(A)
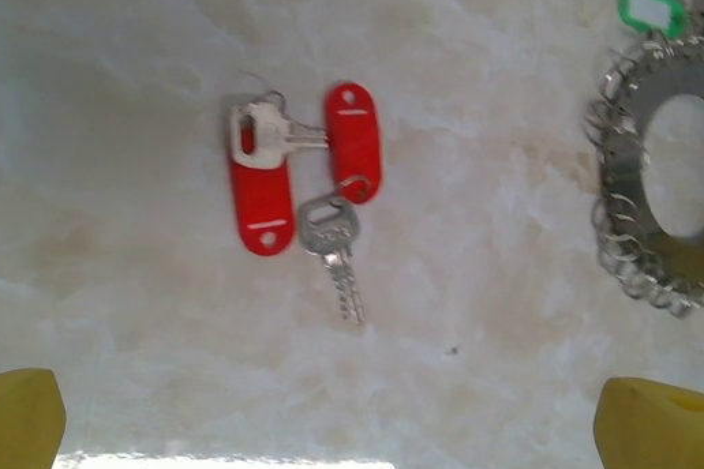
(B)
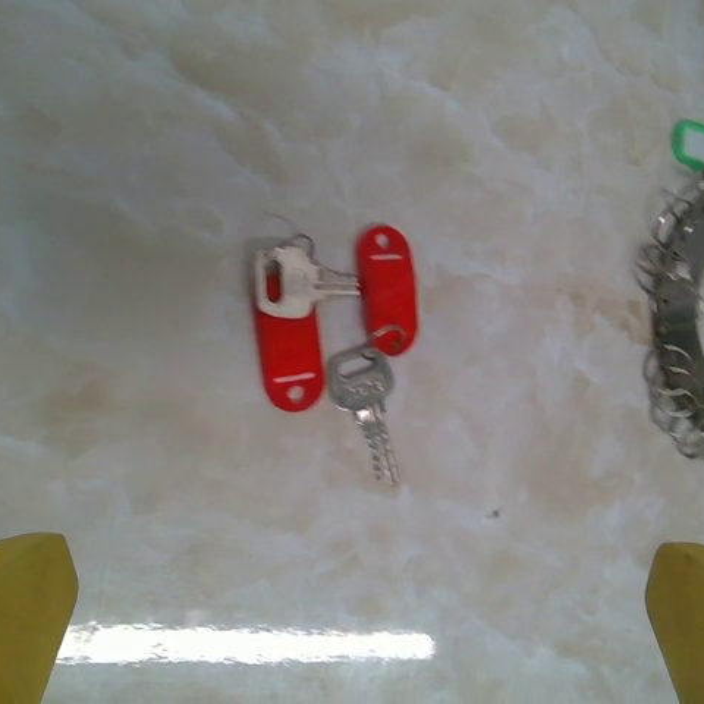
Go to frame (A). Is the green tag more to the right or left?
right

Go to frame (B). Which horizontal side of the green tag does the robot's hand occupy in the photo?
left

